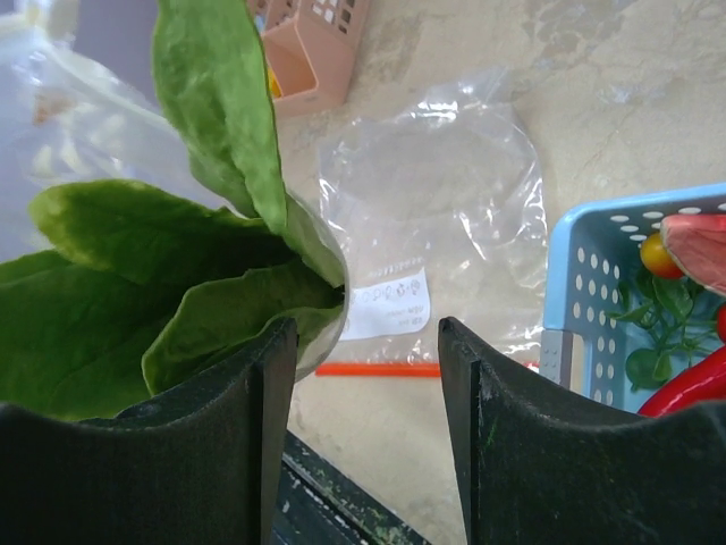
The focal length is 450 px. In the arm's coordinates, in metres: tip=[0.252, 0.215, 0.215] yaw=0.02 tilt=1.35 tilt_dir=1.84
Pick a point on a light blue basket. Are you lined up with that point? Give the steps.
Light blue basket: at (598, 237)
Going straight down, the gripper lands at: (602, 377)
Offset right in the image ≈ 0.033 m
Offset up in the image ≈ 0.065 m
Image right, in the arm's axes = (cos(yaw), sin(yaw)) = (cos(0.02), sin(0.02)) = (1.000, 0.020)
Image up, in the arm's axes = (-sin(yaw), cos(yaw)) = (-0.020, 1.000)
Move = offset right × image right + offset up × image up = 0.033 × (1.000, 0.020) + 0.065 × (-0.020, 1.000) = (0.032, 0.066) m
Target = tip + move = (0.252, 0.215) + (0.032, 0.066) = (0.284, 0.281) m
Distance to move = √(0.032² + 0.066²) = 0.073 m
Lined up (within 0.02 m)? 0.073 ≥ 0.02, so no
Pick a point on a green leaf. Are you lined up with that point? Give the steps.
Green leaf: at (202, 315)
Going straight down, the gripper lands at: (602, 377)
Offset right in the image ≈ -0.008 m
Offset up in the image ≈ -0.005 m, after correcting for the viewing angle (in raw pixels, the point is above the landing spot)
Image right, in the arm's axes = (cos(yaw), sin(yaw)) = (cos(0.02), sin(0.02)) = (1.000, 0.020)
Image up, in the arm's axes = (-sin(yaw), cos(yaw)) = (-0.020, 1.000)
Move = offset right × image right + offset up × image up = -0.008 × (1.000, 0.020) + (-0.005) × (-0.020, 1.000) = (-0.008, -0.005) m
Target = tip + move = (0.252, 0.215) + (-0.008, -0.005) = (0.244, 0.210) m
Distance to move = √((-0.008)² + (-0.005)²) = 0.009 m
Lined up (within 0.02 m)? 0.009 < 0.02, so yes
